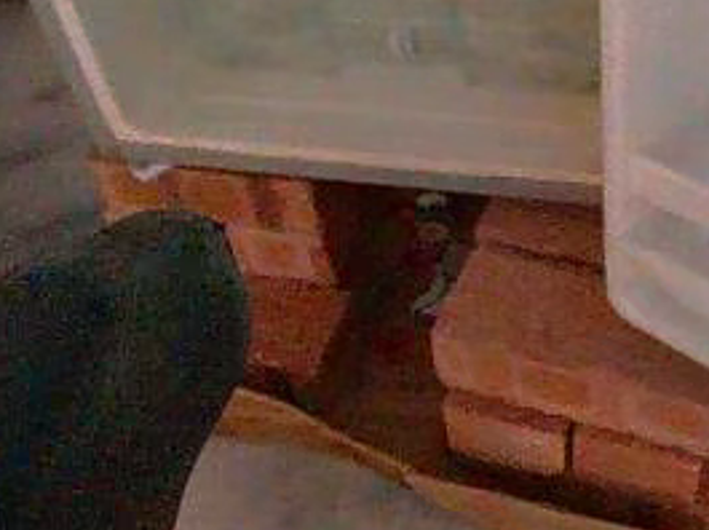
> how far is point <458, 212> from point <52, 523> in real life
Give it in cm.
Approx. 89.7 centimeters.
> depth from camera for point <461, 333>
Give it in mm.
Approx. 742 millimeters.
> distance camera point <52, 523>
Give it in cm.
Approx. 7.1 centimeters.
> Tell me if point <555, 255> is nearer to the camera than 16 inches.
No.
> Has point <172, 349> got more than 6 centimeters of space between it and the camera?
Yes.
